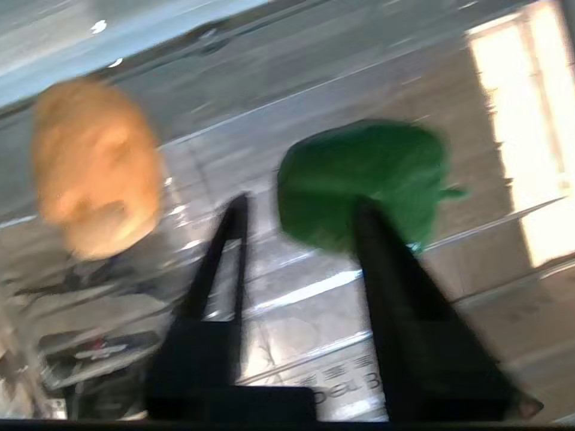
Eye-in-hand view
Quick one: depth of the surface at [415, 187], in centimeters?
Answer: 16.3cm, roughly.
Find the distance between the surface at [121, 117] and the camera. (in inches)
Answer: Roughly 8.1in.
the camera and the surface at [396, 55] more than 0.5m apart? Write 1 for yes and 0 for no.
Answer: 0
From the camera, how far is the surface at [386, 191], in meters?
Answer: Roughly 0.162m.
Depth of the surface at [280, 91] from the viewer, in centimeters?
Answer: It's roughly 26.9cm from the lens.
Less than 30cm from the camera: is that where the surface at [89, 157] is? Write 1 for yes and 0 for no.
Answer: 1
